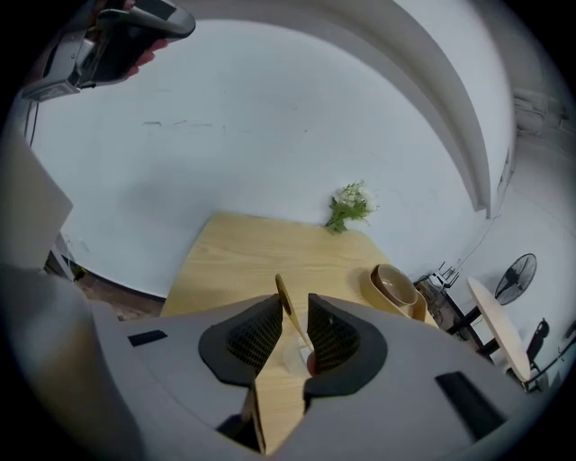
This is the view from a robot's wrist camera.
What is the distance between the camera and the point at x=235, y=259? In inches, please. Relative to the camera, the point at x=235, y=259 sits at a depth of 10.6 inches.
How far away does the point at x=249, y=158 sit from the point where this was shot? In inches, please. The point at x=249, y=158 is at a depth of 13.8 inches.
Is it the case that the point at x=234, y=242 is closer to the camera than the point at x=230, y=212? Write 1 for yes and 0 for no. 1
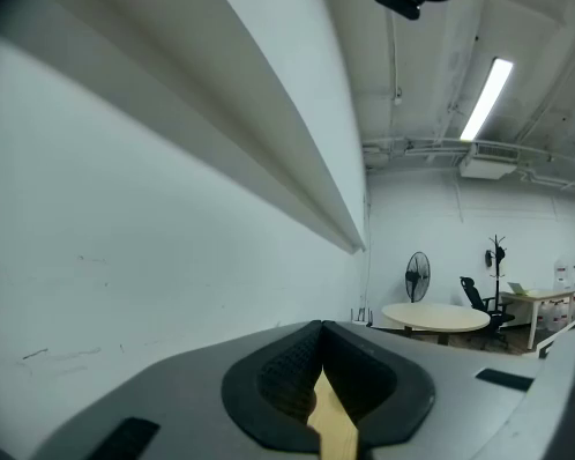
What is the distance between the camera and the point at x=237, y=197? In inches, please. Relative to the camera, the point at x=237, y=197 sits at a depth of 16.9 inches.
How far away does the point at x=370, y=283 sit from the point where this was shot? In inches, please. The point at x=370, y=283 is at a depth of 103.5 inches.
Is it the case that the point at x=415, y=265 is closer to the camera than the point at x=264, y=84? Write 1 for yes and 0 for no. 0
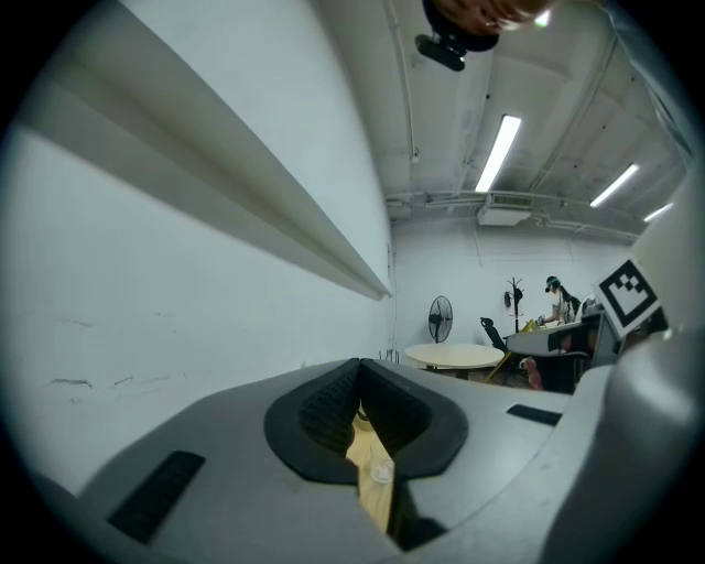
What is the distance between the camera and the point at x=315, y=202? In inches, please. Relative to the camera, the point at x=315, y=202 sits at a depth of 18.6 inches.
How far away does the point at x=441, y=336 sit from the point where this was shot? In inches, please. The point at x=441, y=336 is at a depth of 99.1 inches.
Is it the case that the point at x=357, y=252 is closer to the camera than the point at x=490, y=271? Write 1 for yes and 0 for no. 1
